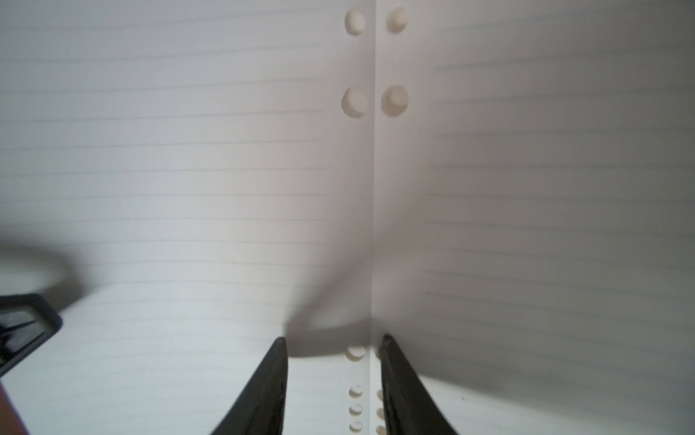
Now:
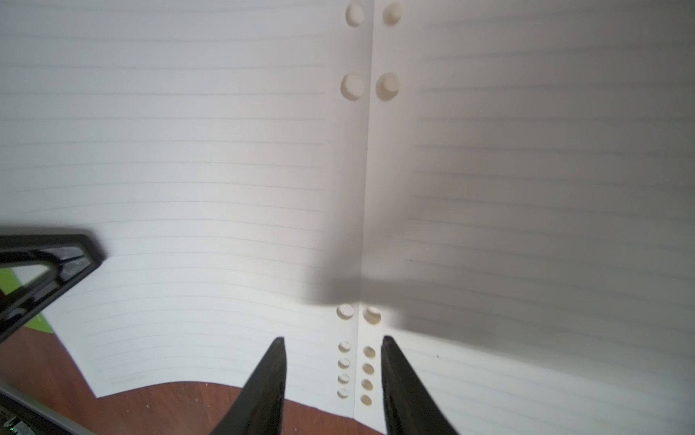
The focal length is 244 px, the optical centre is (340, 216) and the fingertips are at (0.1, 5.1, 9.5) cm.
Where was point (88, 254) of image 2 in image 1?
[41, 318]
